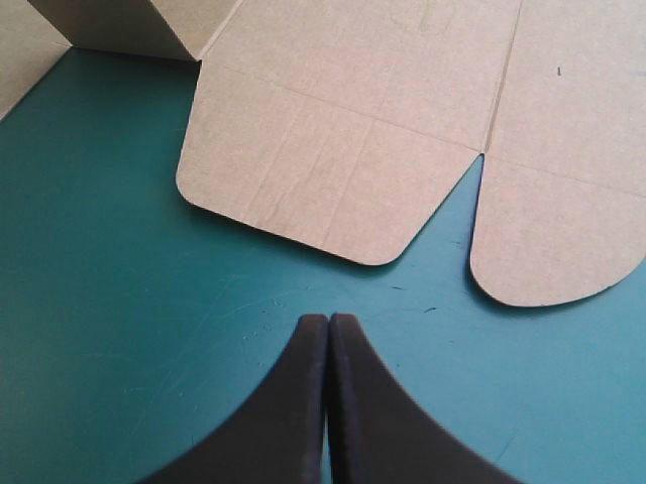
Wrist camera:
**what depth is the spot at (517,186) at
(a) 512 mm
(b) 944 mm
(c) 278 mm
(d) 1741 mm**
(c) 278 mm

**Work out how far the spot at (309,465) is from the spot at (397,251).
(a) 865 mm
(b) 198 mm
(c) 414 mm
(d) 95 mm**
(b) 198 mm

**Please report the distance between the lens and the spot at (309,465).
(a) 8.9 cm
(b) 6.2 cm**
(b) 6.2 cm

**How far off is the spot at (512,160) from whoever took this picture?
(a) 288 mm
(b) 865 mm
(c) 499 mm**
(a) 288 mm

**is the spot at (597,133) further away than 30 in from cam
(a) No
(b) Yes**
(a) No

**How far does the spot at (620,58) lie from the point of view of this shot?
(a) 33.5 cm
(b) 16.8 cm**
(a) 33.5 cm

